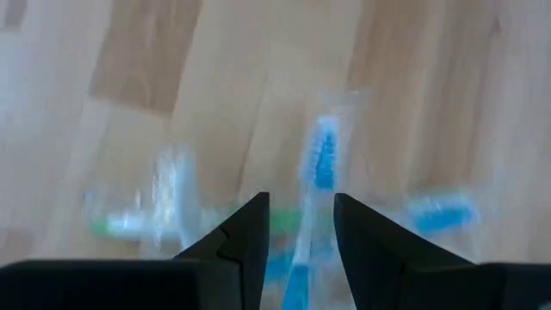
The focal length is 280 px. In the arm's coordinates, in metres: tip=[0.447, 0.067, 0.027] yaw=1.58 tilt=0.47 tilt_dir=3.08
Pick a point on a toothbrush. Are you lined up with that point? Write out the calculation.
Toothbrush: at (318, 162)
Spot straight below the gripper: (293, 199)
Offset right in the picture: about 0.013 m
Offset up in the picture: about 0.020 m
Picture right, in the arm's axes = (cos(yaw), sin(yaw)) = (cos(1.58), sin(1.58)) = (-0.009, 1.000)
Picture up, in the arm's axes = (-sin(yaw), cos(yaw)) = (-1.000, -0.009)
Move = offset right * picture right + offset up * picture up = 0.013 * (-0.009, 1.000) + 0.020 * (-1.000, -0.009) = (-0.020, 0.013) m
New position = tip + move = (0.447, 0.067) + (-0.020, 0.013) = (0.427, 0.080) m
Distance to move = sqrt((-0.020)^2 + 0.013^2) = 0.024 m
Lined up (within 0.02 m)? 0.024 >= 0.02, so no
